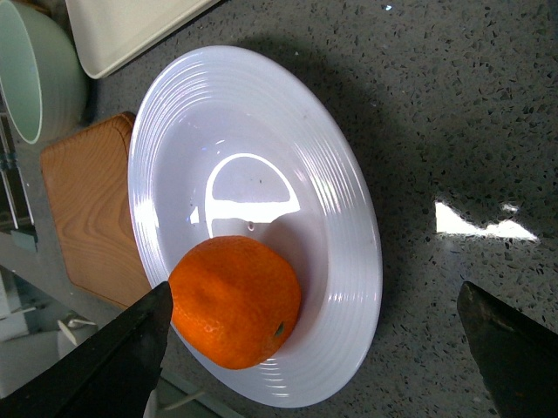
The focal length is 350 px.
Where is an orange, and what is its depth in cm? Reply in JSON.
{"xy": [235, 289], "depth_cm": 17.0}
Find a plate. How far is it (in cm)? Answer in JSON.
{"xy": [239, 152], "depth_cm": 22.3}
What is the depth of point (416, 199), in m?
0.163
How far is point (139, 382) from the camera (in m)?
0.082
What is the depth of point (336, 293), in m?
0.166
